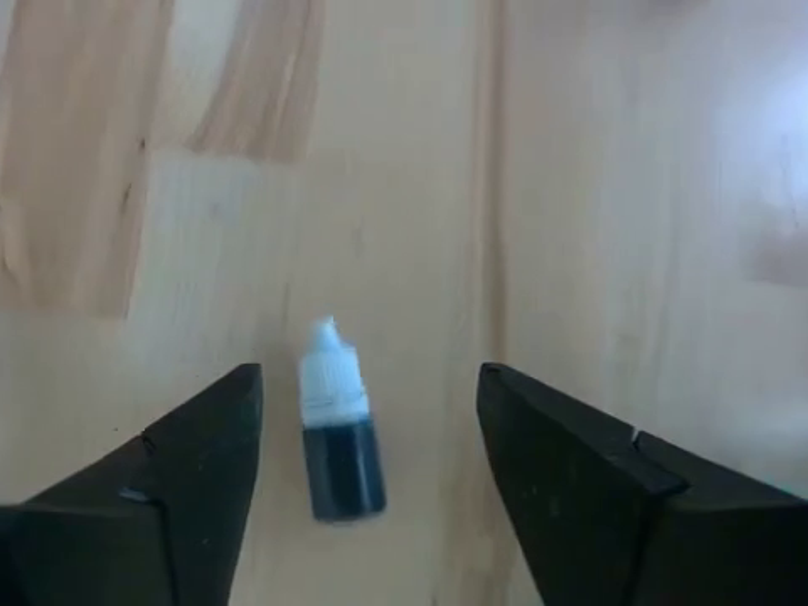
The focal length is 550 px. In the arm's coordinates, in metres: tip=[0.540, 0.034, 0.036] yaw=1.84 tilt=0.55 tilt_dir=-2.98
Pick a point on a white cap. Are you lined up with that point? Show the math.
White cap: at (334, 382)
Going straight down, the gripper lands at: (368, 397)
Offset right in the picture ≈ -0.008 m
Offset up in the picture ≈ 0.003 m
Picture right, in the arm's axes = (cos(yaw), sin(yaw)) = (cos(1.84), sin(1.84)) = (-0.266, 0.964)
Picture up, in the arm's axes = (-sin(yaw), cos(yaw)) = (-0.964, -0.266)
Move = offset right × picture right + offset up × picture up = -0.008 × (-0.266, 0.964) + 0.003 × (-0.964, -0.266) = (-0.001, -0.009) m
Target = tip + move = (0.540, 0.034) + (-0.001, -0.009) = (0.539, 0.025) m
Distance to move = √((-0.001)² + (-0.009)²) = 0.009 m
Lined up (within 0.02 m)? 0.009 < 0.02, so yes
